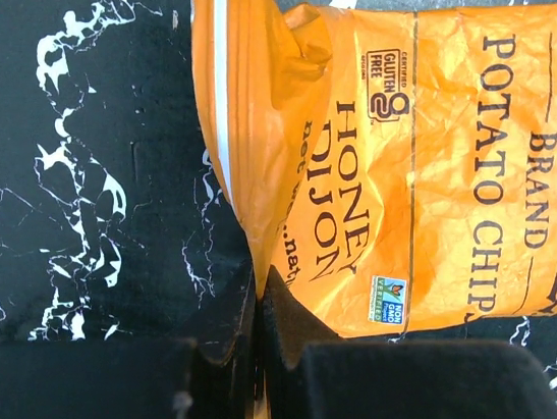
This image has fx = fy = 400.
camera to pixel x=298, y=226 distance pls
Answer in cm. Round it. About 19cm.
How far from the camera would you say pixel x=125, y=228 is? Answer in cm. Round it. About 24cm.
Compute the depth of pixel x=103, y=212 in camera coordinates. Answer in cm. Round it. About 23cm.
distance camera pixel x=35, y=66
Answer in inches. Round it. About 8in.
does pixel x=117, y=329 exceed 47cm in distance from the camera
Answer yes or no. No.
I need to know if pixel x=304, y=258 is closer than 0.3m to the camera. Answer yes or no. Yes.
